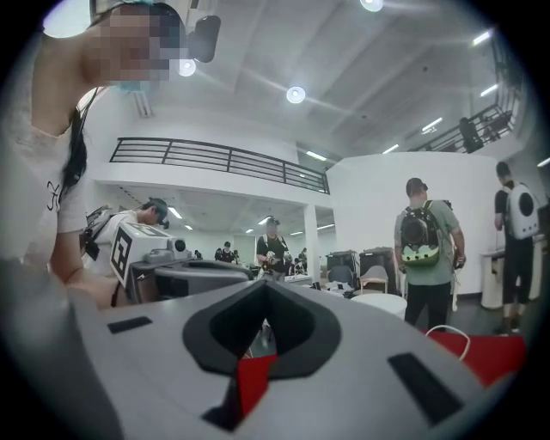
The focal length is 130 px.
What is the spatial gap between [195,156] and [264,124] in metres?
2.351

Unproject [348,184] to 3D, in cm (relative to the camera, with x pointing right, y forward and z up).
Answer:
(184.9, 283.4, 83.5)

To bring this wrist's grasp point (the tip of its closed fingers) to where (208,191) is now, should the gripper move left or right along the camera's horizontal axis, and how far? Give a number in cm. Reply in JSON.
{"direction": "left", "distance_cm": 127.5}

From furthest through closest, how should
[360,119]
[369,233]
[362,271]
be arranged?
[360,119]
[369,233]
[362,271]

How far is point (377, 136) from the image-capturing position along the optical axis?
138.24 inches

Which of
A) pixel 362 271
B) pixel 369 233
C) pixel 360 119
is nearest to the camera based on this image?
pixel 362 271

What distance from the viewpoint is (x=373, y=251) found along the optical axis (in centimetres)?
154.9

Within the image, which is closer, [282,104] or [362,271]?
[362,271]

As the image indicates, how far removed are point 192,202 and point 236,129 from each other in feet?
8.094

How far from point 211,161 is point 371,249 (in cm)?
361.3

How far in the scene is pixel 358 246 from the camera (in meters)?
2.447

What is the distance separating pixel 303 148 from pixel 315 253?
11.619ft

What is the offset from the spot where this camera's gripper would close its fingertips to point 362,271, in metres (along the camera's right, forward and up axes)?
(1.358, 1.537, -0.748)

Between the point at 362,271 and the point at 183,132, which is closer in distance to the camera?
the point at 362,271

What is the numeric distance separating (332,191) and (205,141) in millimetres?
3575

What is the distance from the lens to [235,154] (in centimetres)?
301.8

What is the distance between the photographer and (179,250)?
0.170 metres

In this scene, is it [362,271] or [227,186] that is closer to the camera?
[362,271]

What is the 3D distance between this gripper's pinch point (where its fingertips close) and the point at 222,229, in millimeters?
5637

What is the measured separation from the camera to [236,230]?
17.791ft

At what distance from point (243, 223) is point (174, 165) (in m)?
3.028

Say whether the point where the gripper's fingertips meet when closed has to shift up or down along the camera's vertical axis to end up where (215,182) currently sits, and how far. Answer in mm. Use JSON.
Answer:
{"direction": "up", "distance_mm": 776}

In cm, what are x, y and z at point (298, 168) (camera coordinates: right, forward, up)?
(75.7, 354.2, 145.5)

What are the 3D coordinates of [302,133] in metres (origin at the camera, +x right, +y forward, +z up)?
(0.996, 3.826, 2.842)

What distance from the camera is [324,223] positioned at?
13.561 feet

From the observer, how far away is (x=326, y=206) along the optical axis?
3259mm

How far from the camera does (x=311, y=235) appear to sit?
9.760 ft
